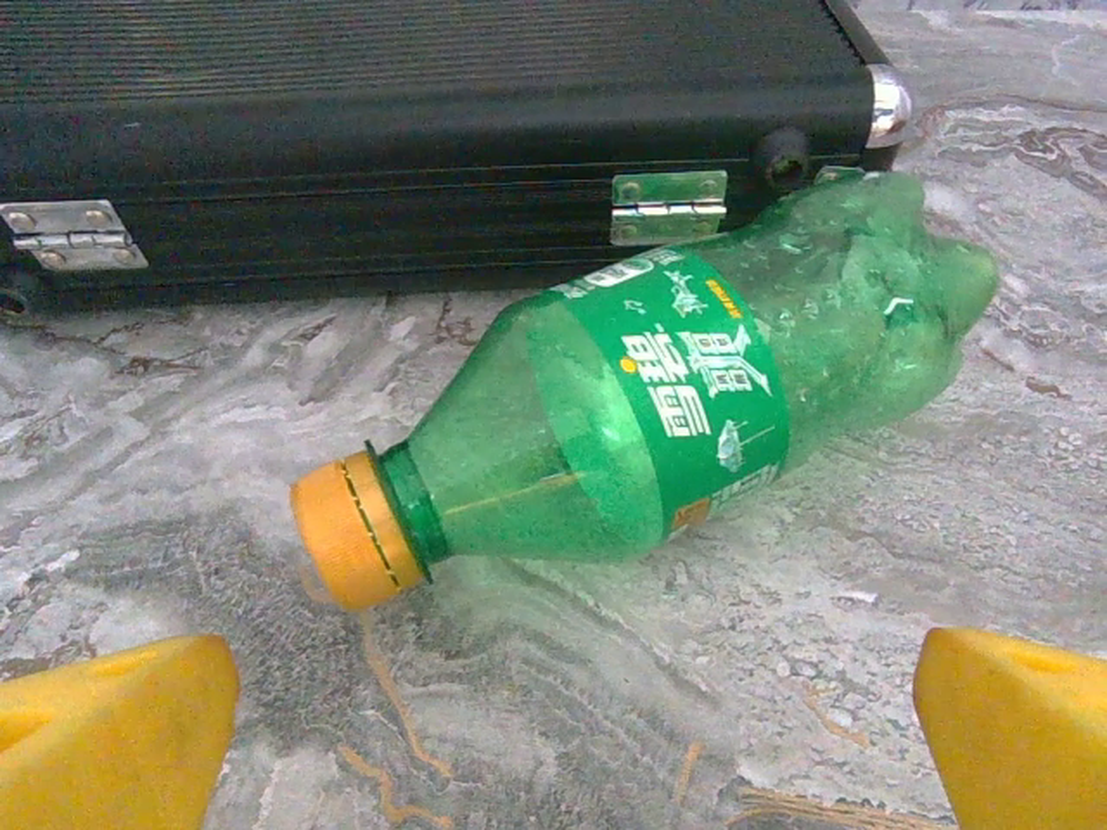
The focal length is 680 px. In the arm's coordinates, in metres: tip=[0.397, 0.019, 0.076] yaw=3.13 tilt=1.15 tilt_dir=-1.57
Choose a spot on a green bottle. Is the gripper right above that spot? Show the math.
Green bottle: pixel (658, 415)
Going straight down, the gripper lands at: (575, 773)
Error right in the image ≈ 0.016 m
Error up in the image ≈ 0.048 m
Image right, in the arm's axes = (cos(yaw), sin(yaw)) = (cos(3.13), sin(3.13)) = (-1.000, 0.012)
Image up, in the arm's axes = (-sin(yaw), cos(yaw)) = (-0.012, -1.000)
Move = error right × image right + error up × image up = 0.016 × (-1.000, 0.012) + 0.048 × (-0.012, -1.000) = (-0.017, -0.048) m
Goal = tip + move = (0.397, 0.019) + (-0.017, -0.048) = (0.380, -0.029) m
Distance to move = √((-0.017)² + (-0.048)²) = 0.051 m
Lined up (within 0.02 m)? 0.051 ≥ 0.02, so no
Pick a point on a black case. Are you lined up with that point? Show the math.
Black case: pixel (433, 121)
Going straight down, the gripper lands at: (575, 773)
Error right in the image ≈ -0.036 m
Error up in the image ≈ 0.139 m
Image right, in the arm's axes = (cos(yaw), sin(yaw)) = (cos(3.13), sin(3.13)) = (-1.000, 0.012)
Image up, in the arm's axes = (-sin(yaw), cos(yaw)) = (-0.012, -1.000)
Move = error right × image right + error up × image up = -0.036 × (-1.000, 0.012) + 0.139 × (-0.012, -1.000) = (0.034, -0.139) m
Goal = tip + move = (0.397, 0.019) + (0.034, -0.139) = (0.431, -0.120) m
Distance to move = √(0.034² + (-0.139)²) = 0.143 m
Lined up (within 0.02 m)? 0.143 ≥ 0.02, so no
